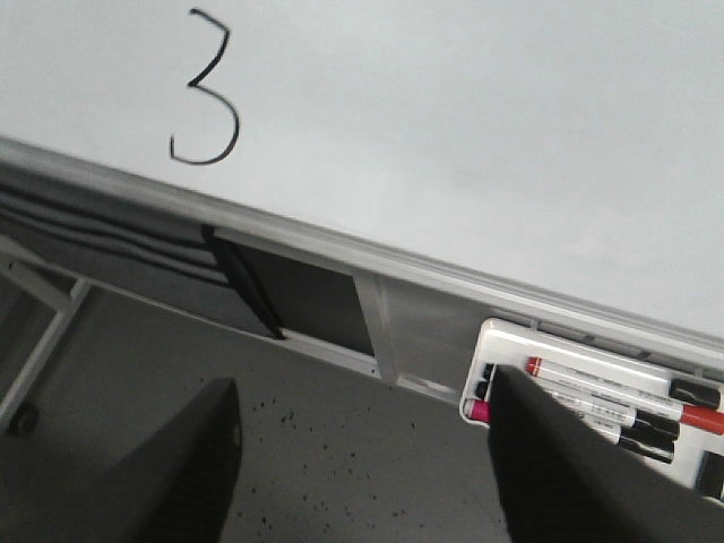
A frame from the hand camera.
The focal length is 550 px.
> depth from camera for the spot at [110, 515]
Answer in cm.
6.7 centimeters
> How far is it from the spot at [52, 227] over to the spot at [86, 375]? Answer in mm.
729 millimeters
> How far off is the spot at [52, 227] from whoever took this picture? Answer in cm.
61.0 centimeters
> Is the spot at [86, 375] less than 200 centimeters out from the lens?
yep
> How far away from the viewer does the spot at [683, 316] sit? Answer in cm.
28.6 centimeters
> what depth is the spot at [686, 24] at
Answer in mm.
221 millimeters
